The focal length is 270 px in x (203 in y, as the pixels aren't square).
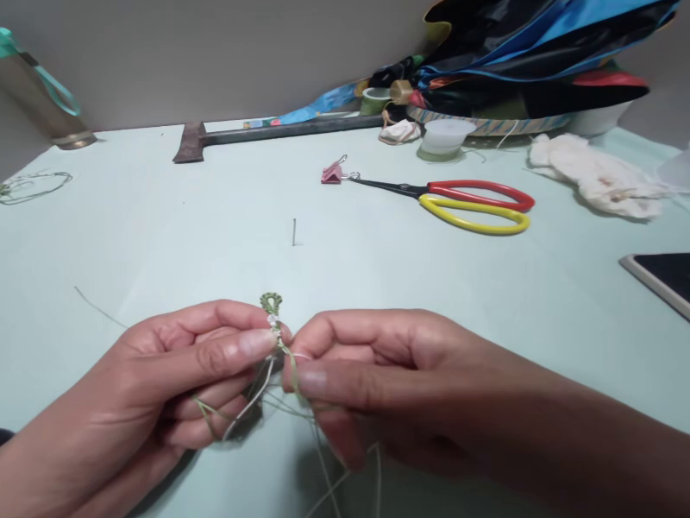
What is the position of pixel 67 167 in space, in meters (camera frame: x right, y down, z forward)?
(-0.384, -0.168, 0.279)

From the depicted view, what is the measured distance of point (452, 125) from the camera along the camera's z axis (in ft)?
1.041

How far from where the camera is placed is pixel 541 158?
0.341m

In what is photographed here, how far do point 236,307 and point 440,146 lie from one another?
0.319 meters

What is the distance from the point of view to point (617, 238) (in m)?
0.285

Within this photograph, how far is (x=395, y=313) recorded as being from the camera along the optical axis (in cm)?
13.9

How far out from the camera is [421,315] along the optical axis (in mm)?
138

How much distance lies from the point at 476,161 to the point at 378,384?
0.349 meters

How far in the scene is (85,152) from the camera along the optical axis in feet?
1.016

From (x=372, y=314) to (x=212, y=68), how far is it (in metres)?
0.795

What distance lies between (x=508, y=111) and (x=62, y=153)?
2.001 feet

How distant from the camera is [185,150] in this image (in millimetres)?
310

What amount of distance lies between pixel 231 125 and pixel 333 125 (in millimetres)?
169

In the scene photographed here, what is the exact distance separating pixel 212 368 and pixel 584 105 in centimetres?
47.5

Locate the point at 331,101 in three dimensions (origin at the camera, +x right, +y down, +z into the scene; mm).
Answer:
(-20, -310, 387)

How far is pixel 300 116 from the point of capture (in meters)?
0.395

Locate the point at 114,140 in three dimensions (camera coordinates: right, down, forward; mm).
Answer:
(-372, -259, 343)

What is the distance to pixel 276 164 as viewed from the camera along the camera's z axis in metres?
0.318
